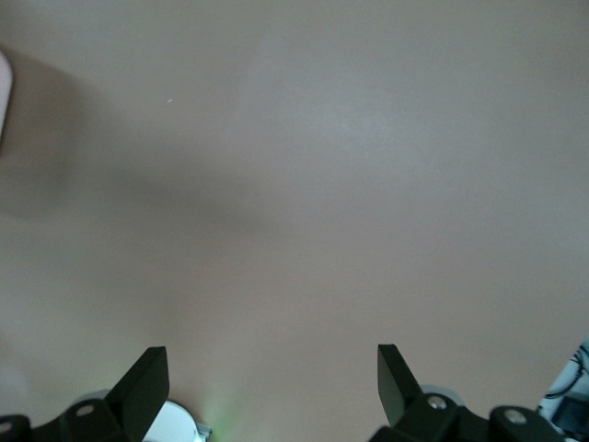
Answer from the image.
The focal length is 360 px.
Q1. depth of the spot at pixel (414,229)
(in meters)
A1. Roughly 0.612 m.

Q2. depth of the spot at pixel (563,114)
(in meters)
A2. Roughly 0.568 m.

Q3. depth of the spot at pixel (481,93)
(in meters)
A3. Roughly 0.558 m.

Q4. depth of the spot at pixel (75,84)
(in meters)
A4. Roughly 0.542 m.

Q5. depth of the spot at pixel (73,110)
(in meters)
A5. Roughly 0.551 m.

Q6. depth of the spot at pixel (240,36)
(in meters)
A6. Roughly 0.530 m.

